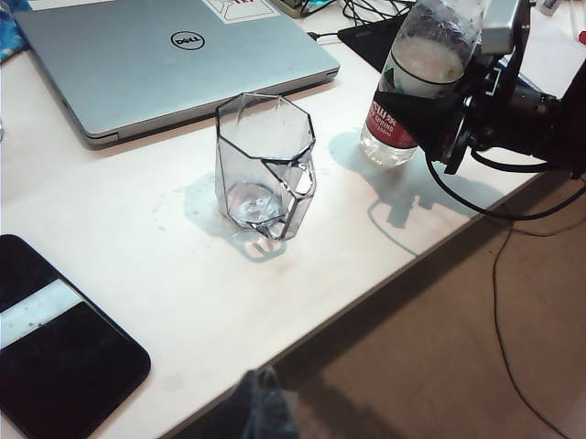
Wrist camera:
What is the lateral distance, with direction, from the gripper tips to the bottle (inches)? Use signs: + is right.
+4.5
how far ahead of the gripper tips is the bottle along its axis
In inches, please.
12.7
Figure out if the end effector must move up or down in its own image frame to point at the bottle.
up
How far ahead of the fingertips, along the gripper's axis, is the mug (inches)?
8.7
